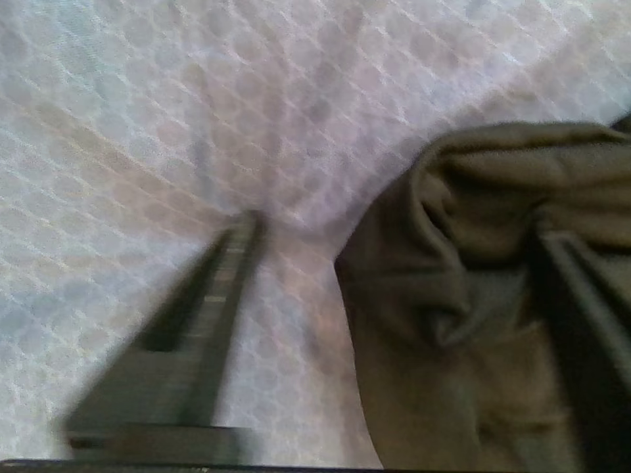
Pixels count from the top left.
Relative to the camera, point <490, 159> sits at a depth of 0.103 metres.
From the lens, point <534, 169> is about 0.102 metres away.
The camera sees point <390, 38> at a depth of 0.109 metres.
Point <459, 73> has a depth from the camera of 0.110 metres.
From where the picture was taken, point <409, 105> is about 0.112 metres away.
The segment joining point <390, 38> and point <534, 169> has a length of 0.050 metres.
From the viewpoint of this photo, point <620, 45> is 0.109 metres away.
